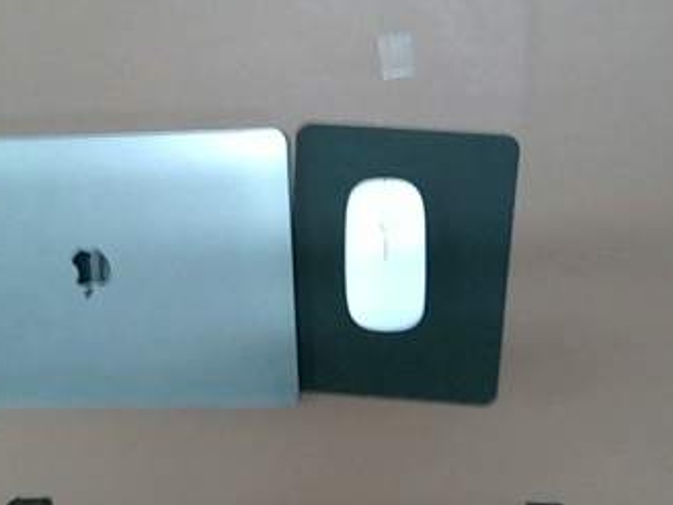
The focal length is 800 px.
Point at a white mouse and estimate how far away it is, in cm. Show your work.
Position in the image: (386, 210)
Endpoints: (385, 179), (385, 331)
Size in pixels = 331 − 179 = 152 px
Real size ≈ 11.5 cm
Distance from the camera = focal length × real size / size in pixels = 800 × 11.5 / 152 = 60.5 cm
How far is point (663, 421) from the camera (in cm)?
60.4
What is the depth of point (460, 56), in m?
0.570
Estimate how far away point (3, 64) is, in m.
0.596
